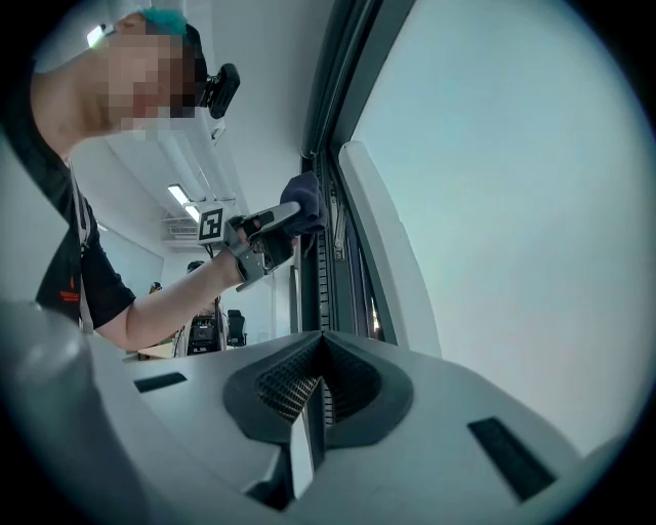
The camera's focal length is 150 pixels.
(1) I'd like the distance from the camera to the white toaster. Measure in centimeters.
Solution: Not found
(2) Point to the cloth, then give the depth in centimeters.
Solution: (304, 195), 26.1 cm
